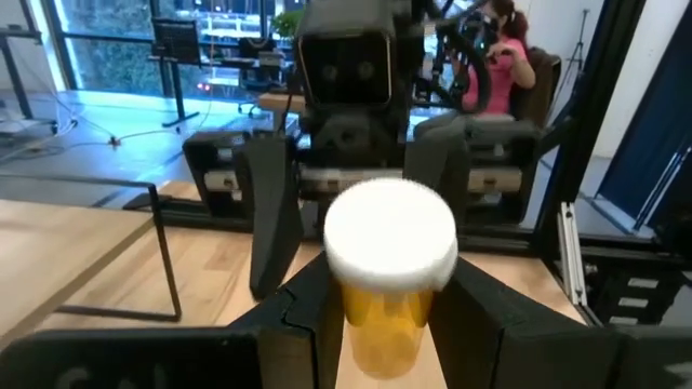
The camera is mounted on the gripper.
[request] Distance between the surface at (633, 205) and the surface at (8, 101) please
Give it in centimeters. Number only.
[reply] 556.3
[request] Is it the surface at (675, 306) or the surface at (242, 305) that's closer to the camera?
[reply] surface at (242, 305)
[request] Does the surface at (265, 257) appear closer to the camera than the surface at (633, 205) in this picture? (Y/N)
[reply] Y.
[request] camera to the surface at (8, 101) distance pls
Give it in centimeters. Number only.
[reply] 333.1
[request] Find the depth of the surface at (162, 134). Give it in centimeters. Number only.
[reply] 360.9
